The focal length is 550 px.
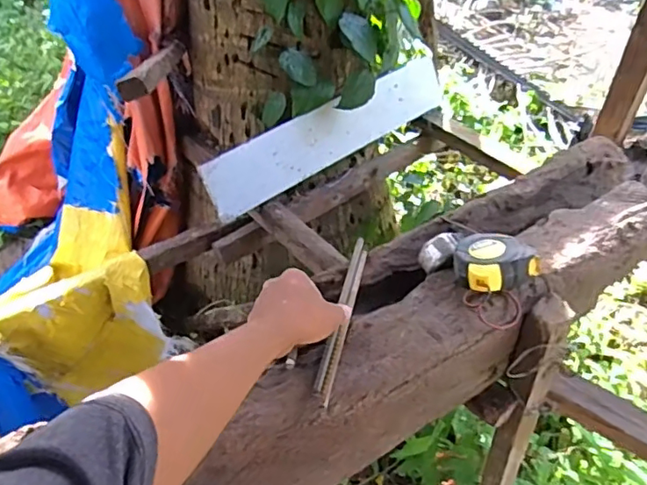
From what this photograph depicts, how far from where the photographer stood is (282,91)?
1057 mm

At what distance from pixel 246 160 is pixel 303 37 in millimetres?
260

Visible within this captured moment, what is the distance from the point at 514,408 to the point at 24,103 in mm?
2072

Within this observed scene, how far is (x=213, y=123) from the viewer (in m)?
1.150

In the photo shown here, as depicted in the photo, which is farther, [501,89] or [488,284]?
[501,89]

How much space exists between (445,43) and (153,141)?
1.711m

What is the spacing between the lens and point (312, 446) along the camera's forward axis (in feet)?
1.927

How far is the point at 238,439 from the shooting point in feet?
1.826

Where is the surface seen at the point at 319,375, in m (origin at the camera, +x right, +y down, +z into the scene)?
(-0.005, 0.140, 0.580)

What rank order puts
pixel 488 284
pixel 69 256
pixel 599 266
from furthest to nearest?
pixel 69 256 → pixel 599 266 → pixel 488 284

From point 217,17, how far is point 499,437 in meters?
0.882

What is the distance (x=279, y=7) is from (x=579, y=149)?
0.568 meters

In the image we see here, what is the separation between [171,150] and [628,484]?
118.6cm

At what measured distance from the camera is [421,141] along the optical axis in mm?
1224

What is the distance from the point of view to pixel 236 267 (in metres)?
1.248

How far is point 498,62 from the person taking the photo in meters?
2.300

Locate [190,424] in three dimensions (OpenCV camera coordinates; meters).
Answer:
(-0.086, 0.118, 0.354)

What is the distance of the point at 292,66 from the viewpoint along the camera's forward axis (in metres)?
0.992

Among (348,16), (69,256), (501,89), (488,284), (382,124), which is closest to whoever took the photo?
(488,284)

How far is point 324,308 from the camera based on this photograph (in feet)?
1.806

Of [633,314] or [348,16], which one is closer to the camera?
[348,16]

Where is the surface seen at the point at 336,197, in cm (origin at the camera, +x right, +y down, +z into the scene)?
(2.8, -9.6, 116.0)

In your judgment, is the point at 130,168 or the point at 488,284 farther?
the point at 130,168
